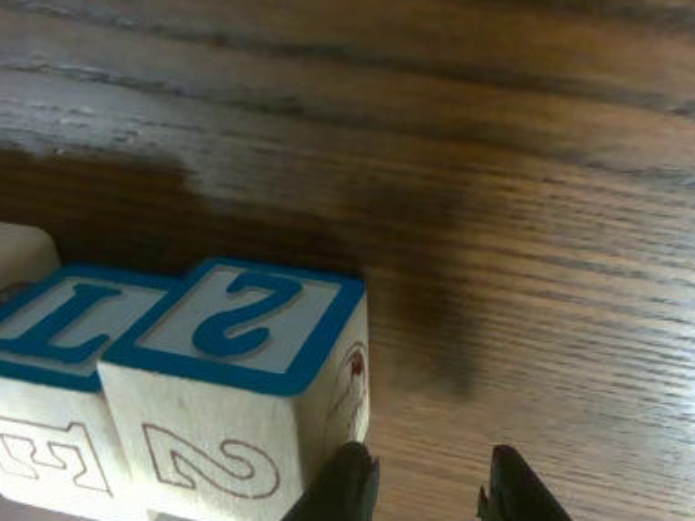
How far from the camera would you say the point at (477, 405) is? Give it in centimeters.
10.5 cm.
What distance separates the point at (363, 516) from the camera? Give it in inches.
3.4 in.
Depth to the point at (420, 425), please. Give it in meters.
0.112 m.
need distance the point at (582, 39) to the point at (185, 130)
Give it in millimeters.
60 mm.
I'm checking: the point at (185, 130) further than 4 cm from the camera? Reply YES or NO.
YES.
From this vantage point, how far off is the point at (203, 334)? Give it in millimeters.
88 mm.
